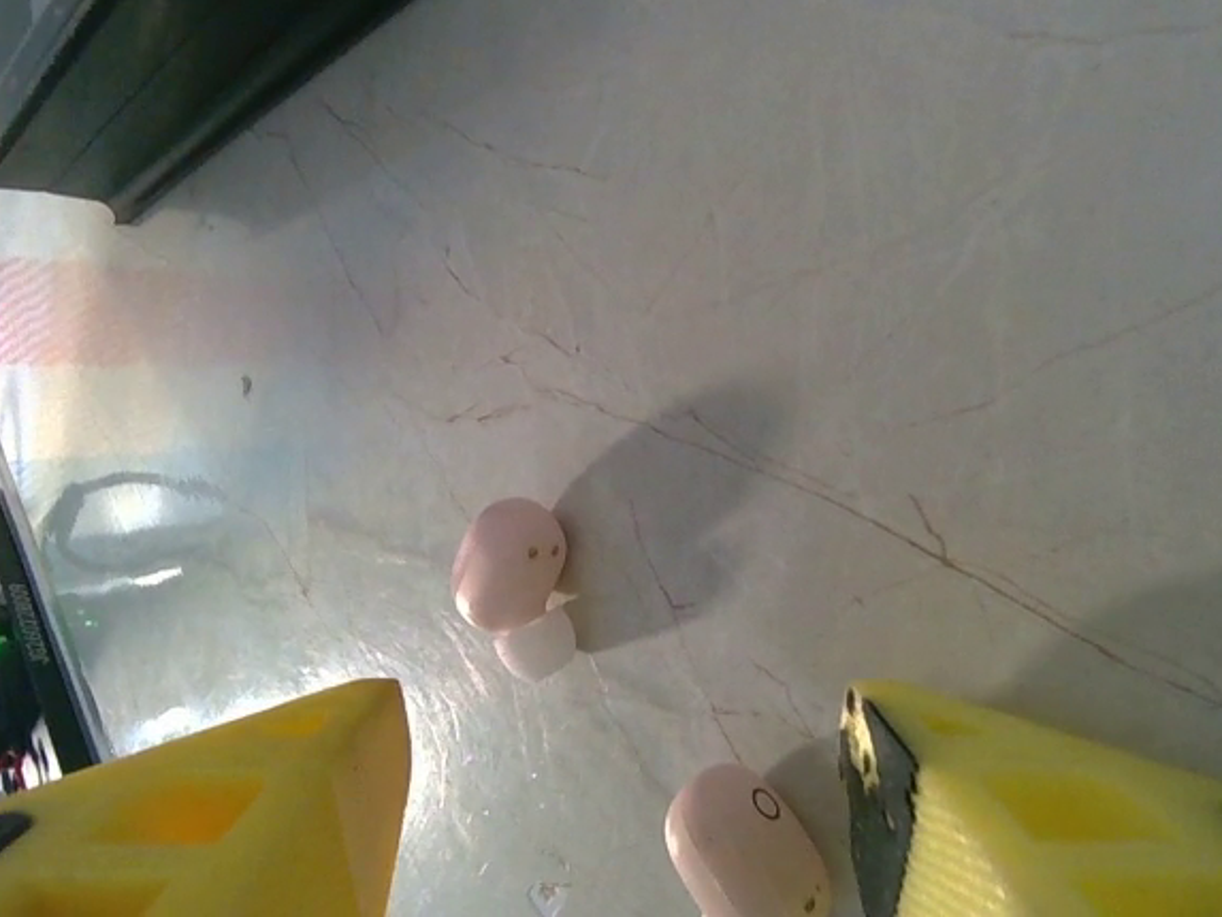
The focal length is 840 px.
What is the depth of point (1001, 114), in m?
0.085
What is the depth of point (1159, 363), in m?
0.076
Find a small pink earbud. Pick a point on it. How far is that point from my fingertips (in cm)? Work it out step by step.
Where the fingertips would meet: at (624, 724), depth ~ 9.3 cm
Small pink earbud: at (508, 564), depth ~ 12.3 cm
Ahead = object depth - fingertip depth = 12.3 - 9.3 = 3.0 cm
Right of the fingertips ~ -1.6 cm
Down from the fingertips ~ -1.2 cm
Distance = sqrt(ahead**2 + right**2 + down**2) = sqrt(3.0**2 + (-1.6)**2 + (-1.2)**2) = 3.6 cm
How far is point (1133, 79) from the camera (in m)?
0.077
